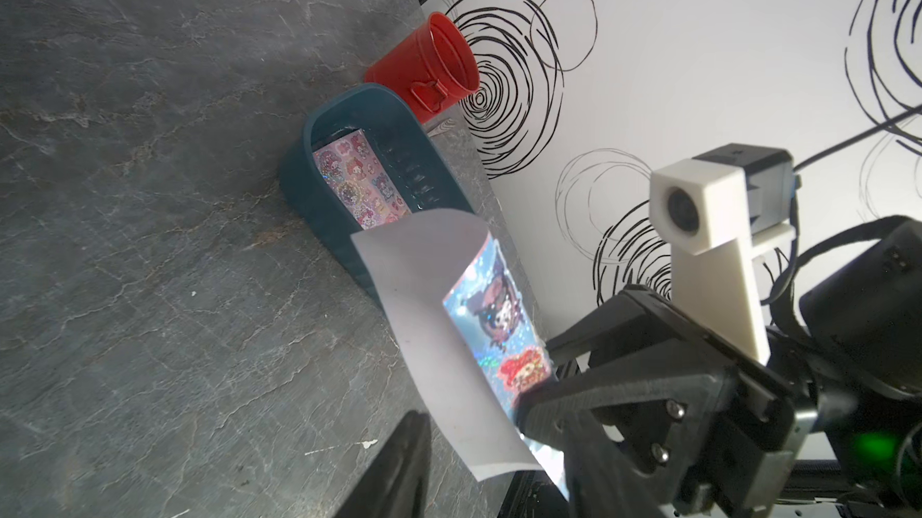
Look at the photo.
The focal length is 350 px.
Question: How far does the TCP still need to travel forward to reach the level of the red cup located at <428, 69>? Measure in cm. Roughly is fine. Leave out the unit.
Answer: 37

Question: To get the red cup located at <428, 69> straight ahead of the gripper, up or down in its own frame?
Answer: up

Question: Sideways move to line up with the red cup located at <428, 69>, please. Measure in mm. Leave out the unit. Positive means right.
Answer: -77

